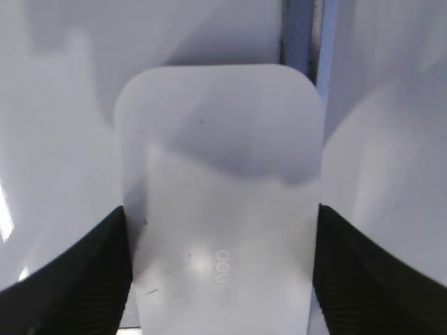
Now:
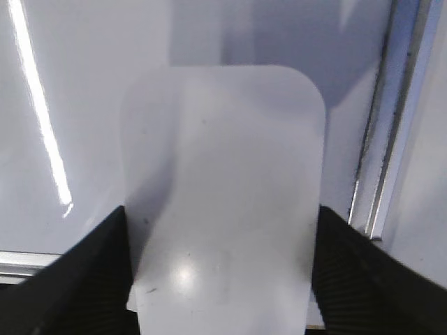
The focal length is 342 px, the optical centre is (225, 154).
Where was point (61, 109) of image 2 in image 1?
out of view
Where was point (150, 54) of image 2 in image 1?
[3, 79]
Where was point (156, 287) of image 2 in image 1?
moved
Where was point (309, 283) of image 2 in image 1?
moved
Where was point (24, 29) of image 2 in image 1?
out of view
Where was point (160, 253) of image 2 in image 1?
moved
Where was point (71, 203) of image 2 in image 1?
out of view
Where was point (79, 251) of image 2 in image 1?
on the gripper
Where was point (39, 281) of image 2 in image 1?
on the gripper
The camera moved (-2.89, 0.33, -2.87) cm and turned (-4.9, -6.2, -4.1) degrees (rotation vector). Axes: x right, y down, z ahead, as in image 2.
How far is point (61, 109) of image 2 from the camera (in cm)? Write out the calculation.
Same point in image 1: out of view, so can't triangulate
Depth by eye ≈ 17.2 cm
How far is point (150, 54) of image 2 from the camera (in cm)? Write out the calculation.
Same point in image 1: (3, 79)
Lens distortion: small
With the camera's turn undone = (3, 79) rotated by (4.9, 6.2, 4.1) degrees = (54, 39)
Disparity in x = 54 − 150 = -96 px
Pixels from centre = 54 − 225 = -171 px
Depth = (focal length × move right − pixels from centre × move ahead) / disparity = (342 × (-2.89) − (-171) × (-2.87)) / (-96) = (-988.38 − 490.77) / (-96) = -1479.15 / (-96) = 15.4 cm
